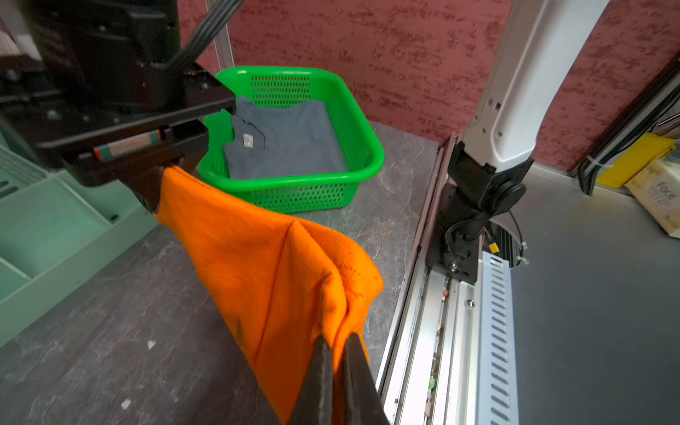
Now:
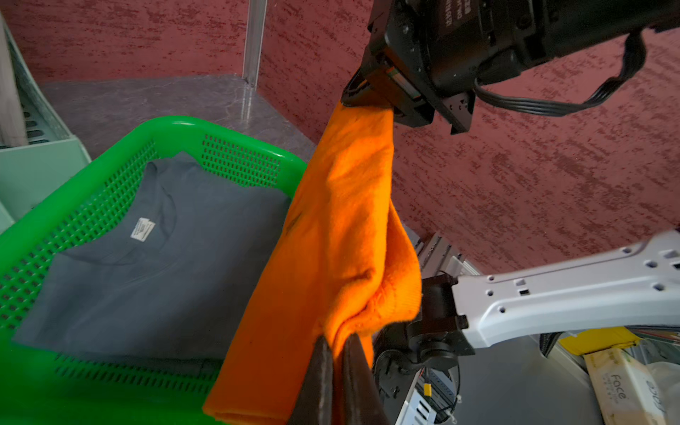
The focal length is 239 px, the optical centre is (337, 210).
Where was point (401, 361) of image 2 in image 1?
[464, 229]
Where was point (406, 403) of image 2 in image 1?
[480, 260]
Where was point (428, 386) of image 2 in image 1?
[493, 245]
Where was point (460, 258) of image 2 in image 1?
hidden
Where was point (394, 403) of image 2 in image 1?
[469, 263]
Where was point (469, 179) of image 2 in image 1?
[468, 64]
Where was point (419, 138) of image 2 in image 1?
[409, 47]
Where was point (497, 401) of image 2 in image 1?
[558, 239]
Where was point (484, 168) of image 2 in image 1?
[480, 45]
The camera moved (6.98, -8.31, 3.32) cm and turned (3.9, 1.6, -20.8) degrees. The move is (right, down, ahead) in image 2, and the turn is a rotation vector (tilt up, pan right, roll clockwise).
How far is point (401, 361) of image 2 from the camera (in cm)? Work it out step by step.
Match in image 1: (464, 229)
Lens distortion: small, but non-square pixels can throw off triangulation
Depth: about 33.4 cm
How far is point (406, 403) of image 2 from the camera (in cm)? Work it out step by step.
Match in image 1: (480, 260)
Lens distortion: small, but non-square pixels can throw off triangulation
Depth: about 33.6 cm
